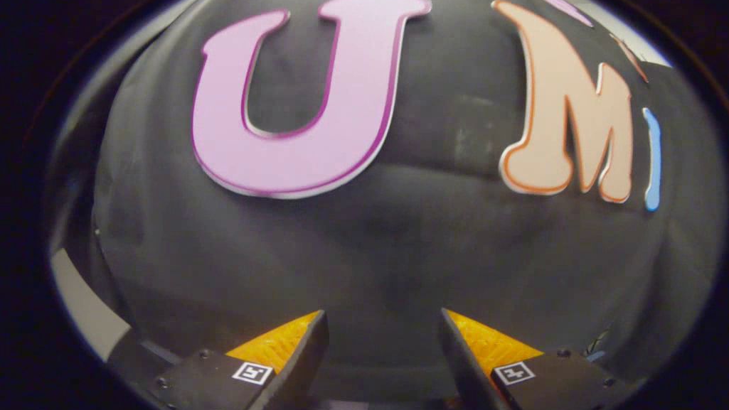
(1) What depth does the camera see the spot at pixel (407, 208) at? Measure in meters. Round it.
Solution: 0.25 meters.
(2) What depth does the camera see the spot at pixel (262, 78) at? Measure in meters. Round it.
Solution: 0.23 meters.
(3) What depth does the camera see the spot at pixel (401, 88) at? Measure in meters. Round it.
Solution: 0.22 meters.
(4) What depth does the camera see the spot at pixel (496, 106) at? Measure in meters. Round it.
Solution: 0.21 meters.
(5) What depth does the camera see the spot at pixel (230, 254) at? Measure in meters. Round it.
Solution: 0.29 meters.
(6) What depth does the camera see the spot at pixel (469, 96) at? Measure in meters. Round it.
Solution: 0.21 meters.
